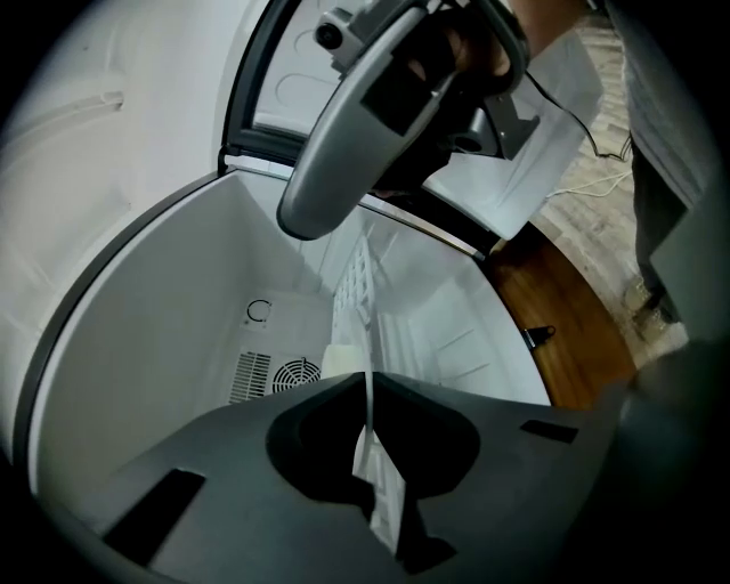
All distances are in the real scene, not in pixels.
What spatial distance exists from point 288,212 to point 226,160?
0.228 m

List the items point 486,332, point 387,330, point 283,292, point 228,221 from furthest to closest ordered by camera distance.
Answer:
point 387,330 > point 283,292 > point 486,332 > point 228,221

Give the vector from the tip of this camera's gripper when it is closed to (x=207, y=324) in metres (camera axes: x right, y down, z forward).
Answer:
(-0.221, -0.008, 0.071)

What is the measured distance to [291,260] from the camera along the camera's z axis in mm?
282

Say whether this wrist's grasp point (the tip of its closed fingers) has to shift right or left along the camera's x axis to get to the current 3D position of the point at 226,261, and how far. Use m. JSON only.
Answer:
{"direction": "left", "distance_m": 0.209}

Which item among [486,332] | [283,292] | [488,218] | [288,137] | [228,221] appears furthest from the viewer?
[283,292]

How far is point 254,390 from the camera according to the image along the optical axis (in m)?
0.212

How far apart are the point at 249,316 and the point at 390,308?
30.6 cm

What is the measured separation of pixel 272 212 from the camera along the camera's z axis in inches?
8.55

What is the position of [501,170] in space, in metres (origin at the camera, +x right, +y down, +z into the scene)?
(0.221, -0.198, 0.203)

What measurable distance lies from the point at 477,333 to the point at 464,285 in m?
0.101

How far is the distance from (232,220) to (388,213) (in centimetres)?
22.9

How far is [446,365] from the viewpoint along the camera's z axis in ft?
1.035

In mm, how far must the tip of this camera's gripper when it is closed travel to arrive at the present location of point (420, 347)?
319

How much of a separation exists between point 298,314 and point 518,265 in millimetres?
453

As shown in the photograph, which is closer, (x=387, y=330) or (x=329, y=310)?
(x=329, y=310)

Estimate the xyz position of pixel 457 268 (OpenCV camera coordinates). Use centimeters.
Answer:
(19.5, -4.8, 33.8)

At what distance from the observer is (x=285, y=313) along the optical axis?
1.022 ft

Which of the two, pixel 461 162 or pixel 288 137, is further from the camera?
pixel 461 162

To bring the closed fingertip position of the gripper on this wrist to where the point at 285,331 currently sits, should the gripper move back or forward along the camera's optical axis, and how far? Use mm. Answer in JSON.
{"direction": "forward", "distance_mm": 181}

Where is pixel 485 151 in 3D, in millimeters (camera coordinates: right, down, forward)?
(75, -89, 78)

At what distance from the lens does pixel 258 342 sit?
259mm

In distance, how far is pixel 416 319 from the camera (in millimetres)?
429

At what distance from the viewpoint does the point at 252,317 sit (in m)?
0.279

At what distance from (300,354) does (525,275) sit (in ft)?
1.462

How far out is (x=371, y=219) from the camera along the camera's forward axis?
25.2cm

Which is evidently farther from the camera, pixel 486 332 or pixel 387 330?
pixel 387 330
